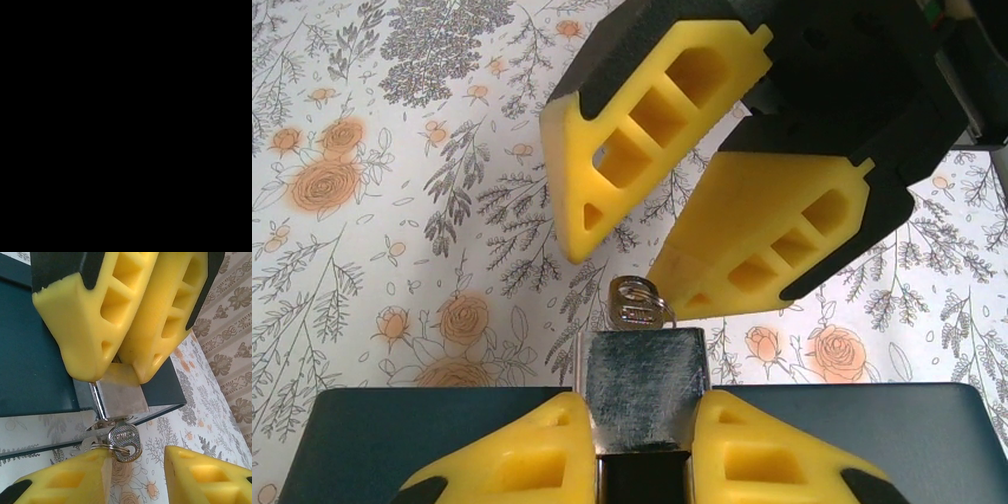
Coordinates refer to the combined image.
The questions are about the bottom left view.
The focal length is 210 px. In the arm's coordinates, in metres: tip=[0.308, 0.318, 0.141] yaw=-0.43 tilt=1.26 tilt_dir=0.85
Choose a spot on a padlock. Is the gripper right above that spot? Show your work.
Padlock: at (121, 396)
Where the gripper would land: (138, 456)
Offset right in the image ≈ -0.021 m
Offset up in the image ≈ 0.015 m
Image right, in the arm's axes = (cos(yaw), sin(yaw)) = (cos(-0.43), sin(-0.43)) = (0.909, -0.417)
Image up, in the arm's axes = (-sin(yaw), cos(yaw)) = (0.417, 0.909)
Move = offset right × image right + offset up × image up = -0.021 × (0.909, -0.417) + 0.015 × (0.417, 0.909) = (-0.013, 0.022) m
Target = tip + move = (0.308, 0.318) + (-0.013, 0.022) = (0.295, 0.340) m
Length of the move = √((-0.013)² + 0.022²) = 0.026 m
Lined up (within 0.02 m)? 0.026 ≥ 0.02, so no
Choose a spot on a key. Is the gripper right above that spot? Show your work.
Key: at (125, 440)
Where the gripper would land: (138, 456)
Offset right in the image ≈ -0.013 m
Offset up in the image ≈ 0.002 m
Image right, in the arm's axes = (cos(yaw), sin(yaw)) = (cos(-0.43), sin(-0.43)) = (0.909, -0.417)
Image up, in the arm's axes = (-sin(yaw), cos(yaw)) = (0.417, 0.909)
Move = offset right × image right + offset up × image up = -0.013 × (0.909, -0.417) + 0.002 × (0.417, 0.909) = (-0.011, 0.007) m
Target = tip + move = (0.308, 0.318) + (-0.011, 0.007) = (0.297, 0.325) m
Length of the move = √((-0.011)² + 0.007²) = 0.013 m
Lined up (within 0.02 m)? 0.013 < 0.02, so yes
